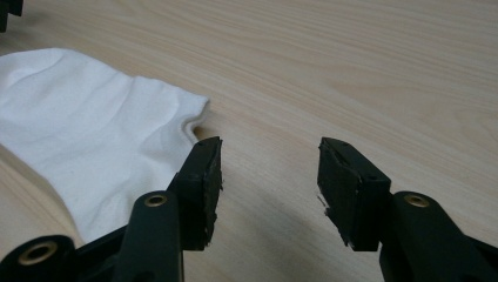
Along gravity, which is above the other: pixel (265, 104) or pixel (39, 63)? pixel (39, 63)
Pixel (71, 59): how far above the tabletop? 0.8 in
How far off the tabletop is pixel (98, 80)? 0.6 in
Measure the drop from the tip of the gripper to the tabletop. 1.1 in
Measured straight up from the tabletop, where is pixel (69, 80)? 0.6 in
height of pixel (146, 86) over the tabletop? 0.7 in
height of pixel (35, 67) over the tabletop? 0.8 in
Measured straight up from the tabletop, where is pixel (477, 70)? 0.0 in
